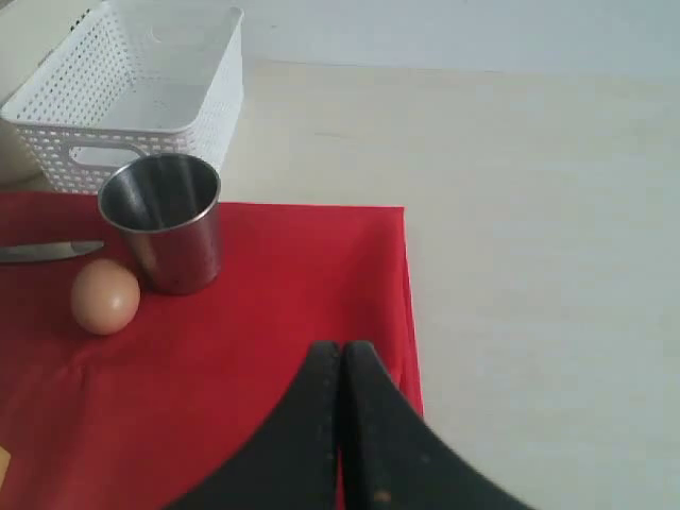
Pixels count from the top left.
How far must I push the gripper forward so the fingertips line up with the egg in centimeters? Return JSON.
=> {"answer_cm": 20.3}
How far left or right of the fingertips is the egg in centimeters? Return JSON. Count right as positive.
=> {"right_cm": -14.7}
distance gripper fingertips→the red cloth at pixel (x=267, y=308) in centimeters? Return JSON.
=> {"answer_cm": 25.9}
